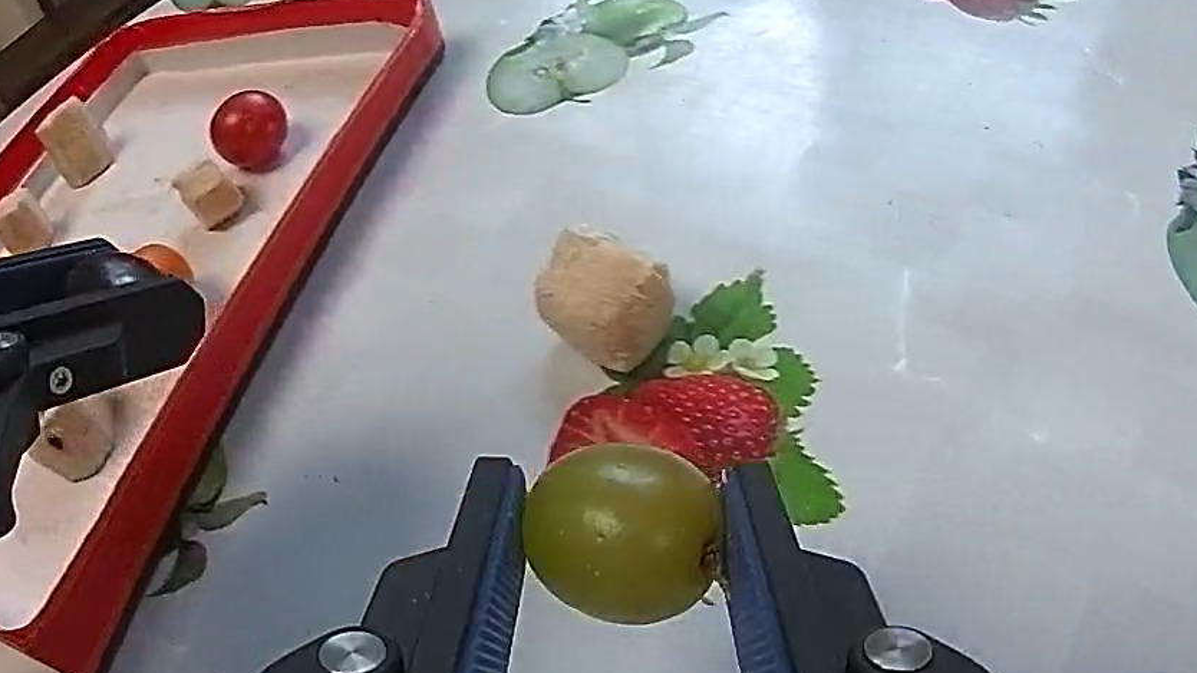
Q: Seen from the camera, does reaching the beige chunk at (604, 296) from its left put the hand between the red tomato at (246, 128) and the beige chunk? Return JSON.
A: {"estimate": "yes"}
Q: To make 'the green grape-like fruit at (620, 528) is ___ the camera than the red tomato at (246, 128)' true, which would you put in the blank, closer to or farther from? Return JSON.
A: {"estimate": "closer to"}
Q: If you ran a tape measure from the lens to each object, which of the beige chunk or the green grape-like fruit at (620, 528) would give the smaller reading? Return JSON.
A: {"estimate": "the green grape-like fruit"}
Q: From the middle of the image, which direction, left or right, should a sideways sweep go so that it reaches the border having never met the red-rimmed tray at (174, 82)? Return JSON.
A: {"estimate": "right"}
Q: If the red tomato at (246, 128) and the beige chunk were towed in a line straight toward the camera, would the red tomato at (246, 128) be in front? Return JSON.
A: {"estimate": "no"}
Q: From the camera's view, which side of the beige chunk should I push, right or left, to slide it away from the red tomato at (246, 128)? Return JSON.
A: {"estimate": "left"}
